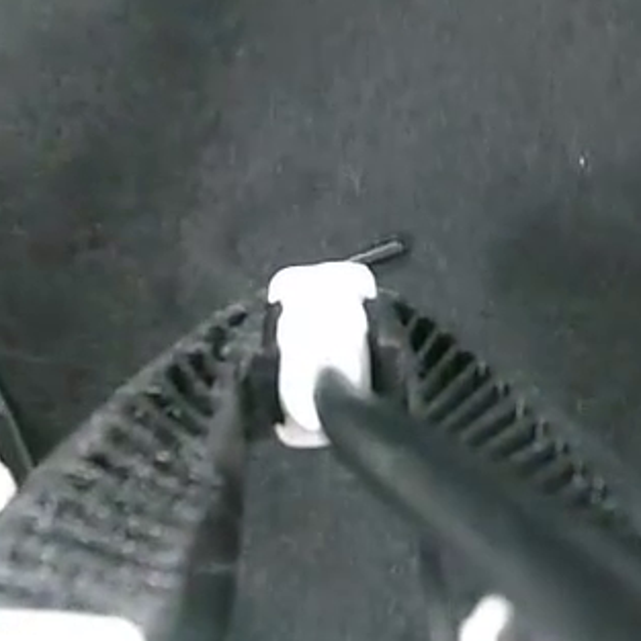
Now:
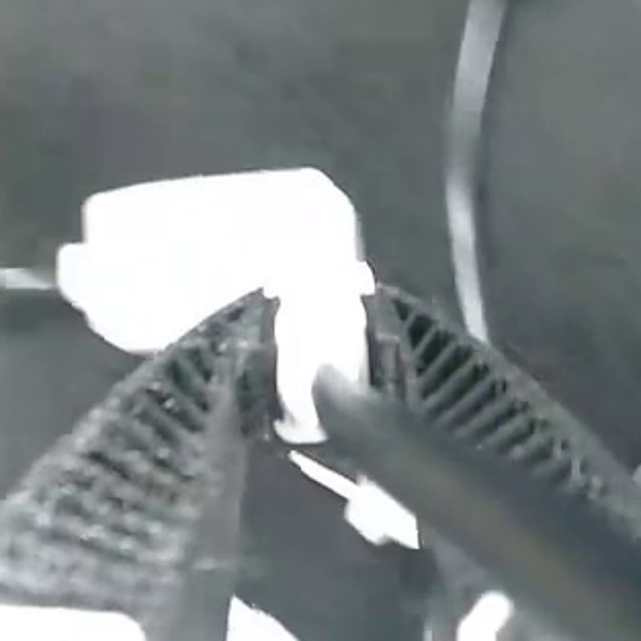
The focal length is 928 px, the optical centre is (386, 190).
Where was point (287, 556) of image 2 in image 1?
out of view
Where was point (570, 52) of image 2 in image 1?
out of view
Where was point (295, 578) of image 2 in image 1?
out of view
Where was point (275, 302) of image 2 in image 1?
moved
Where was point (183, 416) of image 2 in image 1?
on the gripper
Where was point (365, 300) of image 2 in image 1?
on the gripper
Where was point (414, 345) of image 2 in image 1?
on the gripper
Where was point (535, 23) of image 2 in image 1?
out of view
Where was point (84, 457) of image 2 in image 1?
on the gripper
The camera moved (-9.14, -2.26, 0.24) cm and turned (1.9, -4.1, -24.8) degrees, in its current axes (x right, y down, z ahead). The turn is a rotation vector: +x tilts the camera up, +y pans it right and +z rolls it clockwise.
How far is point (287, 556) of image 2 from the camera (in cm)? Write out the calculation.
Same point in image 1: out of view, so can't triangulate
Estimated depth ≈ 18.3 cm
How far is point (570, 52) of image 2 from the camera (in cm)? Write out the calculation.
Same point in image 1: out of view, so can't triangulate
Estimated depth ≈ 20.2 cm
